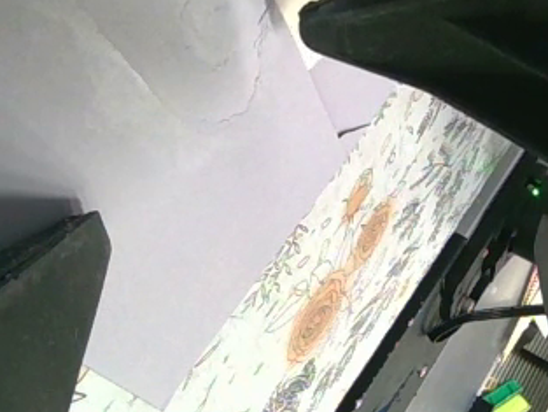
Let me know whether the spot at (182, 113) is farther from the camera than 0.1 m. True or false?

true

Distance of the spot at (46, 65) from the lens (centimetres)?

12.6

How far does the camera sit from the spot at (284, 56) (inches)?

7.4

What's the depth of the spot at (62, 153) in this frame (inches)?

5.5

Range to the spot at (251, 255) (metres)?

0.226

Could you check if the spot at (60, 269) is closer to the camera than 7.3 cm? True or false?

false

